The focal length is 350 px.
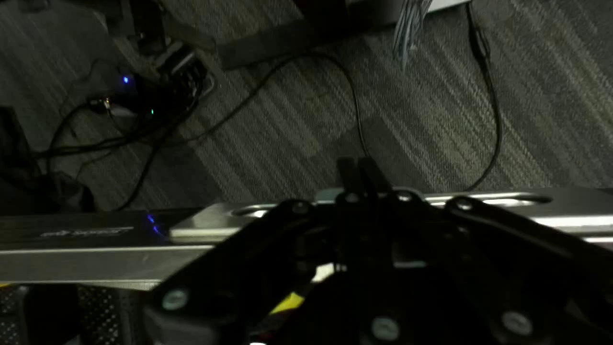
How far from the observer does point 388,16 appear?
837 mm

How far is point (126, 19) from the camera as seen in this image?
0.843 feet

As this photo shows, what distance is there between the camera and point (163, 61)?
83.2 cm
